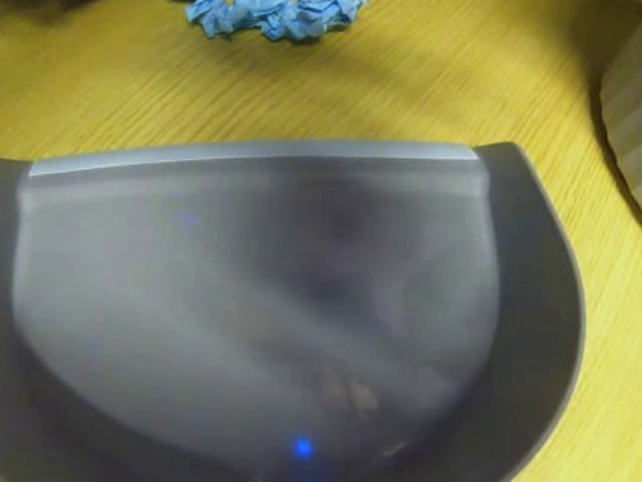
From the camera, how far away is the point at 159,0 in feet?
0.78

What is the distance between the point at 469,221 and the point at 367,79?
0.307ft

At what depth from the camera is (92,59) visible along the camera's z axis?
21.7cm

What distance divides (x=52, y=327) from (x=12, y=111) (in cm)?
13.7

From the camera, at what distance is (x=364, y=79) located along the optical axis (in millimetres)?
220

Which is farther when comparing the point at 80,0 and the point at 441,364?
the point at 80,0

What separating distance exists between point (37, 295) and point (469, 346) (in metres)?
0.16

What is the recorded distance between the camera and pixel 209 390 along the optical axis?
149 mm

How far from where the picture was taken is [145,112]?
0.670 ft

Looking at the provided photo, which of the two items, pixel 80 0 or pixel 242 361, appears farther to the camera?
pixel 80 0

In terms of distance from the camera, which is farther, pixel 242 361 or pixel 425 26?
pixel 425 26

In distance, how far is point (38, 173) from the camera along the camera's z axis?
17.5 centimetres

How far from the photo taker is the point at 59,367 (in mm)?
145

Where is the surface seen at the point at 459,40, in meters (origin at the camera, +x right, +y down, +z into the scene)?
(0.079, -0.126, 0.238)

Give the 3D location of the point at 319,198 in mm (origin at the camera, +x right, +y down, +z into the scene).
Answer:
(0, -18, 179)

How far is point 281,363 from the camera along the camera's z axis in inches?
6.12

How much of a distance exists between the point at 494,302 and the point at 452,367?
32mm

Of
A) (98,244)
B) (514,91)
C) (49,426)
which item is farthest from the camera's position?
(514,91)

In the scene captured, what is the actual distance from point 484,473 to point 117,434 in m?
0.12

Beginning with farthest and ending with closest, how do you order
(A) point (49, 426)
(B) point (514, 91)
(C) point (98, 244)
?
1. (B) point (514, 91)
2. (C) point (98, 244)
3. (A) point (49, 426)

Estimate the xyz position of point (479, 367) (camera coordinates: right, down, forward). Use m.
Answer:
(0.056, 0.048, 0.156)

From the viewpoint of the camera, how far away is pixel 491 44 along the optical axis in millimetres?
239

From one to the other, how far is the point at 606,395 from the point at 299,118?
187 mm
